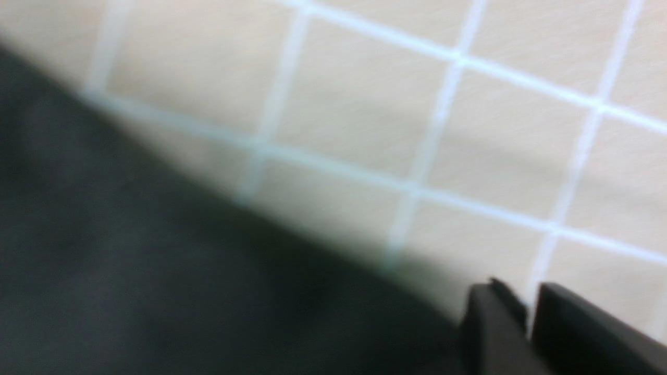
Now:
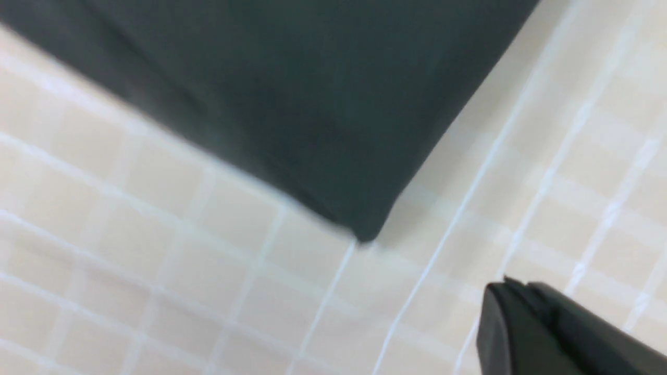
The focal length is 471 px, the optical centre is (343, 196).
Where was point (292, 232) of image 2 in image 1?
out of view
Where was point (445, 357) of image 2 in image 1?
out of view
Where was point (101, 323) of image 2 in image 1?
out of view
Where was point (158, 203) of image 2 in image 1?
out of view
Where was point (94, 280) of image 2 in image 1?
out of view
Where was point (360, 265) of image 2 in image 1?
out of view
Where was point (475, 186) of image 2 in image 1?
out of view
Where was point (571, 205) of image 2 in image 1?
out of view
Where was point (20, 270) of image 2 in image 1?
out of view
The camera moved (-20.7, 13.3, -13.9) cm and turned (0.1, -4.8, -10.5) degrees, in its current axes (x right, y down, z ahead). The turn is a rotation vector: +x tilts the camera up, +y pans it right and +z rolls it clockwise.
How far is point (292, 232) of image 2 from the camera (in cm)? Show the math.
In image 1: out of view, so can't triangulate
Depth ≈ 28.6 cm
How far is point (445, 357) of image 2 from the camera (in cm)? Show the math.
In image 1: out of view, so can't triangulate
Depth ≈ 29.9 cm
